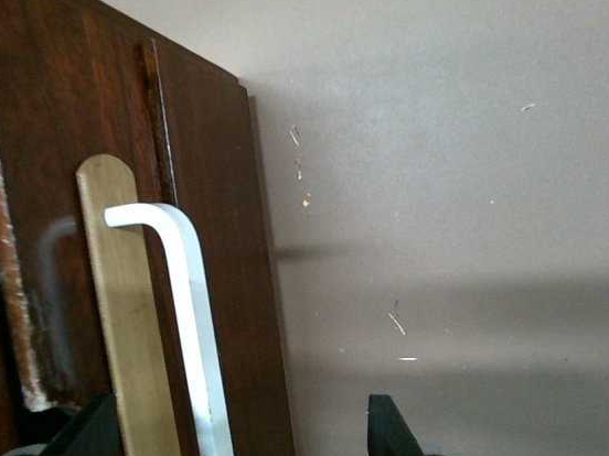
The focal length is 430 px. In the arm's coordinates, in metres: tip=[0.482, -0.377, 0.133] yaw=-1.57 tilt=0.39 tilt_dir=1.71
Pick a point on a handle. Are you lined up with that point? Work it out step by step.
Handle: at (190, 338)
Going straight down, the gripper lands at: (334, 304)
Error right in the image ~ -0.014 m
Error up in the image ~ 0.030 m, ignoring height (the point only appears below the landing spot because of the viewpoint)
Image right, in the arm's axes = (cos(yaw), sin(yaw)) = (cos(-1.57), sin(-1.57)) = (0.001, -1.000)
Image up, in the arm's axes = (-sin(yaw), cos(yaw)) = (1.000, 0.001)
Move = error right * image right + error up * image up = -0.014 * (0.001, -1.000) + 0.030 * (1.000, 0.001) = (0.030, 0.014) m
New position = tip + move = (0.482, -0.377) + (0.030, 0.014) = (0.512, -0.363) m
Length of the move = sqrt(0.030**2 + 0.014**2) = 0.033 m
Lined up (within 0.02 m)? 0.033 >= 0.02, so no
